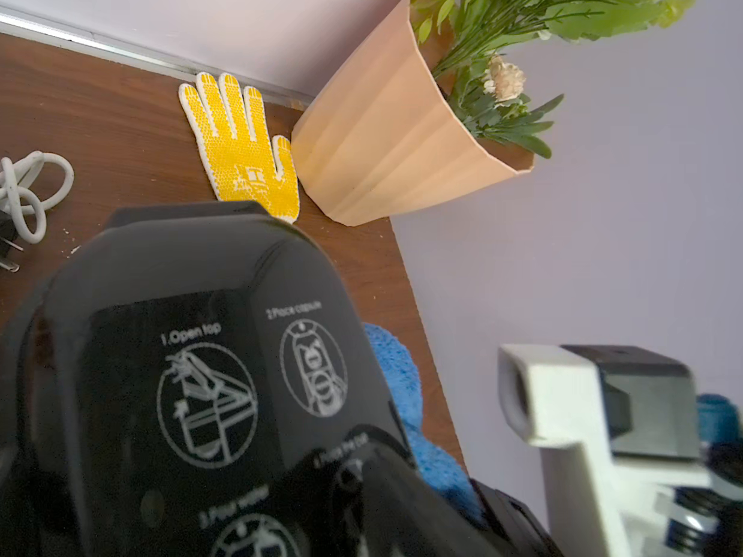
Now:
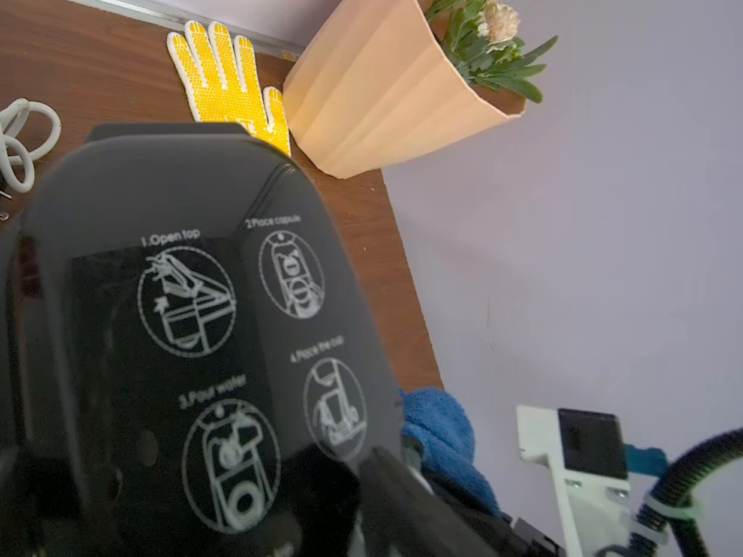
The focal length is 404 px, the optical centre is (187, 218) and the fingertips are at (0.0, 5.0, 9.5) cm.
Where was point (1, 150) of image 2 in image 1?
[14, 202]
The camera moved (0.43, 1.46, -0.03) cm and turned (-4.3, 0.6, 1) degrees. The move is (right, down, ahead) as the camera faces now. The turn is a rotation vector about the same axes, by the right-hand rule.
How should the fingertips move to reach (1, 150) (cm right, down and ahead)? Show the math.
Match in image 1: (14, 202)
Lens distortion: small, but non-square pixels can throw off triangulation
Estimated depth ≈ 26.9 cm
Right of the camera ≈ -12.4 cm
Down from the camera ≈ -4.2 cm
From the fingertips = (right, down, depth) − fingertips = (-12.4, -4.2, 26.9) − (0.0, 5.0, 9.5) = (-12.4, -9.2, 17.4) cm
Would closing now pinch that exact spot? no
